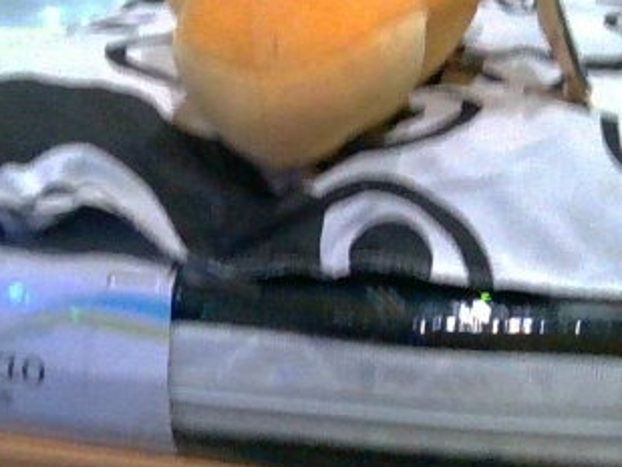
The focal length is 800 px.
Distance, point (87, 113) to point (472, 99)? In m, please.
~0.177m
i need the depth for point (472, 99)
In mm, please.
~380mm
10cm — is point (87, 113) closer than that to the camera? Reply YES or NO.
NO
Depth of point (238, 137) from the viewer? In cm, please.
~31.4cm
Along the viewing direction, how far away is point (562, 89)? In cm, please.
~40.8cm
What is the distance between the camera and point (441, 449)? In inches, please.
~12.5in
